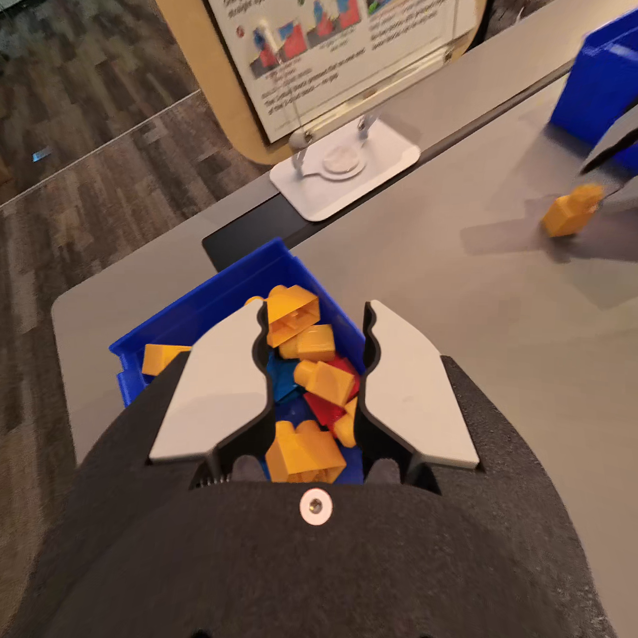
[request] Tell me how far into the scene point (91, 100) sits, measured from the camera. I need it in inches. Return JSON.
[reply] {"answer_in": 95.1}
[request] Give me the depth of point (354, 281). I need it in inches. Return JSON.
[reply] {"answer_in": 14.6}
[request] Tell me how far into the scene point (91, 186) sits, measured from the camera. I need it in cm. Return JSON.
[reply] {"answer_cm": 186.1}
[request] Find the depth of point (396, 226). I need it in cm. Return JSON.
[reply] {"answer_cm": 39.7}
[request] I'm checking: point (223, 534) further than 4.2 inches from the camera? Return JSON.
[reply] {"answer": false}
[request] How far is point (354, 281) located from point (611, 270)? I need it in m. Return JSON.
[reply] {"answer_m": 0.304}
